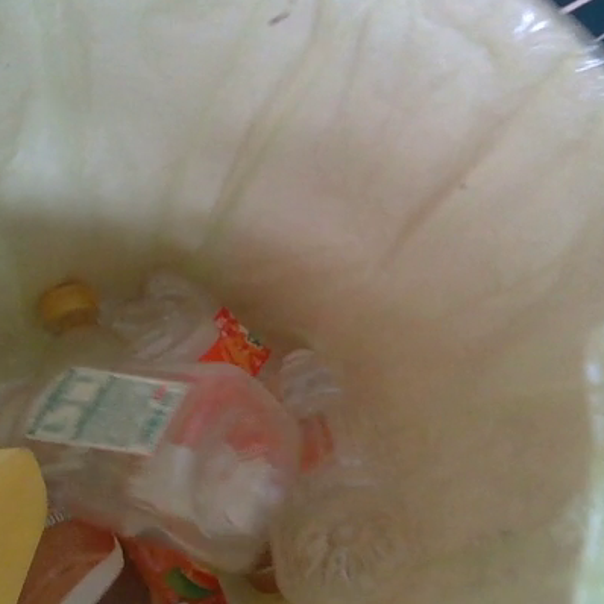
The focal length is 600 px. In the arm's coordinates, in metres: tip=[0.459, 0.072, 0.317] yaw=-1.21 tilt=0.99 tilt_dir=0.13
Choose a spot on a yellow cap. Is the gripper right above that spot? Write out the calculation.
Yellow cap: pixel (69, 304)
Where the gripper would land: (174, 547)
Offset right in the picture ≈ -0.073 m
Offset up in the picture ≈ 0.124 m
Picture right, in the arm's axes = (cos(yaw), sin(yaw)) = (cos(-1.21), sin(-1.21)) = (0.353, -0.936)
Picture up, in the arm's axes = (-sin(yaw), cos(yaw)) = (0.936, 0.353)
Move = offset right · picture right + offset up · picture up = -0.073 · (0.353, -0.936) + 0.124 · (0.936, 0.353) = (0.090, 0.112) m
Target = tip + move = (0.459, 0.072) + (0.090, 0.112) = (0.549, 0.184) m
Distance to move = √(0.090² + 0.112²) = 0.144 m
Lined up (within 0.02 m)? 0.144 ≥ 0.02, so no
